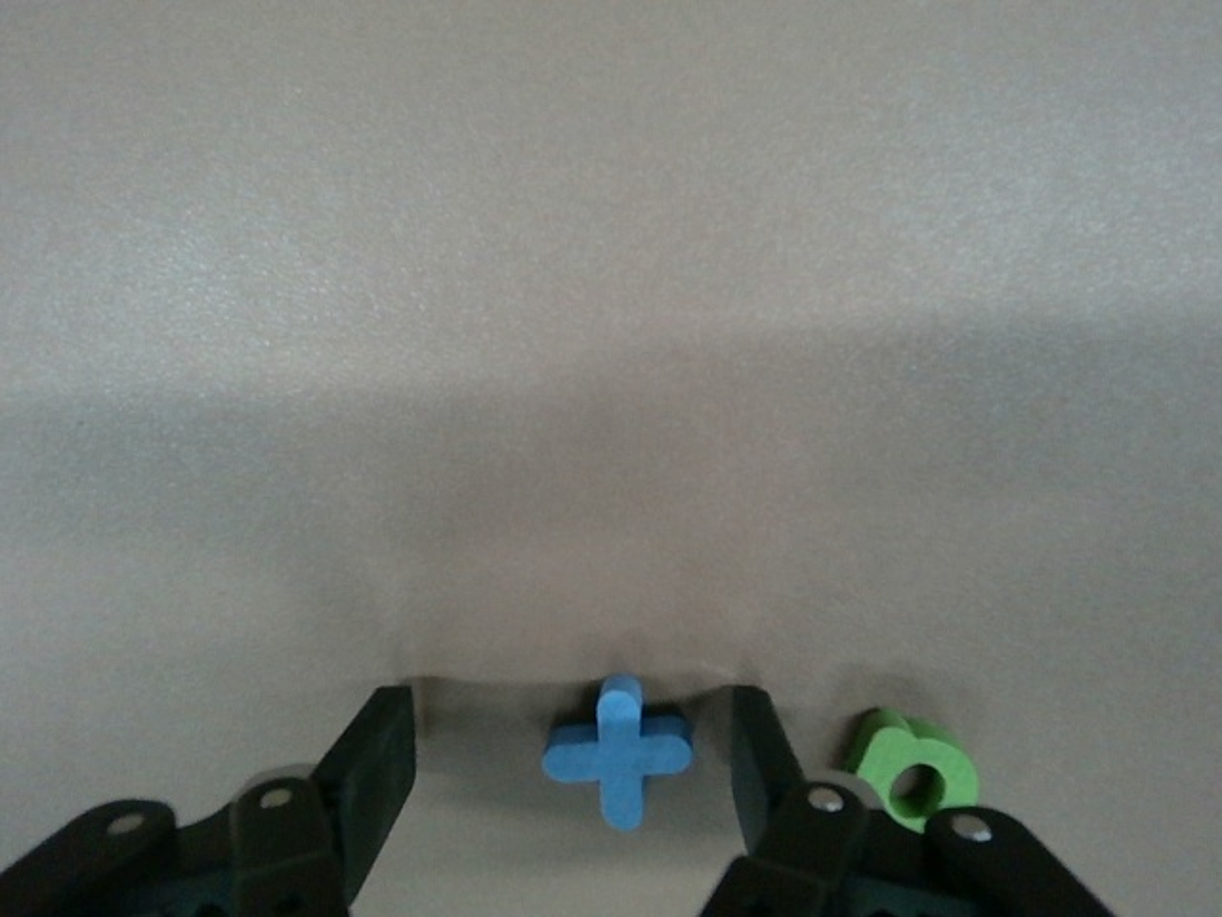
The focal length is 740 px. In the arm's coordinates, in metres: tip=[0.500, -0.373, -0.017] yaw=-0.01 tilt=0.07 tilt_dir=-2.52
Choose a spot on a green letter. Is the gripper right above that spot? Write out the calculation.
Green letter: at (913, 772)
Spot straight below the gripper: (570, 746)
Error right in the picture ≈ 0.072 m
Error up in the picture ≈ 0.000 m
Picture right, in the arm's axes = (cos(yaw), sin(yaw)) = (cos(-0.01), sin(-0.01)) = (1.000, -0.010)
Picture up, in the arm's axes = (-sin(yaw), cos(yaw)) = (0.010, 1.000)
Move = error right × picture right + error up × picture up = 0.072 × (1.000, -0.010) + 0.000 × (0.010, 1.000) = (0.072, -0.001) m
Goal = tip + move = (0.500, -0.373) + (0.072, -0.001) = (0.572, -0.374) m
Length of the move = √(0.072² + (-0.001)²) = 0.072 m
Lined up (within 0.02 m)? 0.072 ≥ 0.02, so no
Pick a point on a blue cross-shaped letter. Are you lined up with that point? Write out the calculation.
Blue cross-shaped letter: at (615, 751)
Spot straight below the gripper: (570, 746)
Error right in the picture ≈ 0.011 m
Error up in the picture ≈ 0.007 m
Picture right, in the arm's axes = (cos(yaw), sin(yaw)) = (cos(-0.01), sin(-0.01)) = (1.000, -0.010)
Picture up, in the arm's axes = (-sin(yaw), cos(yaw)) = (0.010, 1.000)
Move = error right × picture right + error up × picture up = 0.011 × (1.000, -0.010) + 0.007 × (0.010, 1.000) = (0.011, 0.007) m
Goal = tip + move = (0.500, -0.373) + (0.011, 0.007) = (0.511, -0.366) m
Length of the move = √(0.011² + 0.007²) = 0.013 m
Lined up (within 0.02 m)? 0.013 < 0.02, so yes
